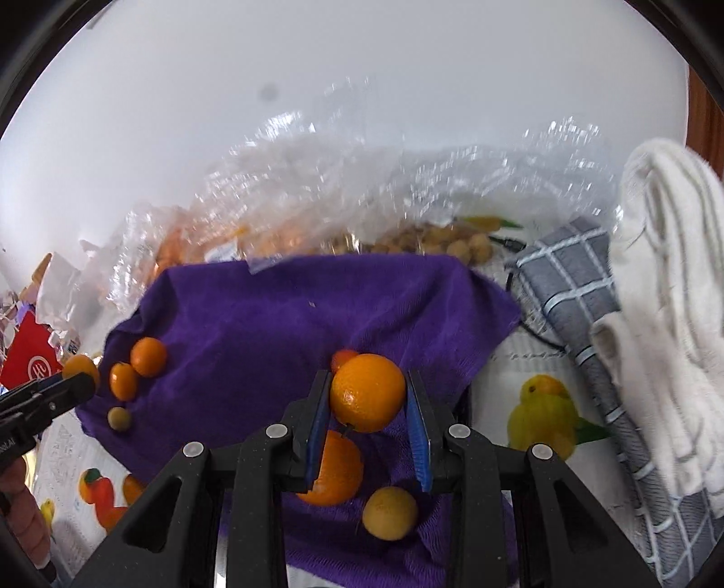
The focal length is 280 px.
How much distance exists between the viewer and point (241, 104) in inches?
8.93

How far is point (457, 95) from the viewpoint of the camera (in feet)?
0.67

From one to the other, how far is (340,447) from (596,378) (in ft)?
0.49

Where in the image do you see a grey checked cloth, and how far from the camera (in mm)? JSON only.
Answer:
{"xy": [584, 290], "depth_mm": 154}

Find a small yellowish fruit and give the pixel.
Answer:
(119,417)

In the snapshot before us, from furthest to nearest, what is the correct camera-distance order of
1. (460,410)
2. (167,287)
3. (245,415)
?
(167,287) → (245,415) → (460,410)

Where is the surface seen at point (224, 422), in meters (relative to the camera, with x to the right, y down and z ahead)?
(-0.101, 0.081, 0.165)

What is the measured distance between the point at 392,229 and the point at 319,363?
114 millimetres

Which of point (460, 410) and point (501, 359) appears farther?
point (501, 359)

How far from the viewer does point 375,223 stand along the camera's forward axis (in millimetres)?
213

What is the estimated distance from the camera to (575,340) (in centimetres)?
13.8

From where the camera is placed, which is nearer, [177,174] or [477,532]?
[477,532]

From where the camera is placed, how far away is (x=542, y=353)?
0.17 meters

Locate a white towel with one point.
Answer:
(670, 281)

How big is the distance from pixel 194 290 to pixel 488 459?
0.996ft

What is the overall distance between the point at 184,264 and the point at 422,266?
259 mm

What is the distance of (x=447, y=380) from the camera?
0.467 ft

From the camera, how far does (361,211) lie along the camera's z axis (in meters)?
0.22

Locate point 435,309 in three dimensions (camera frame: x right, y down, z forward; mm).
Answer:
(47, 2, 189)

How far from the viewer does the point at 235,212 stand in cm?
26.5
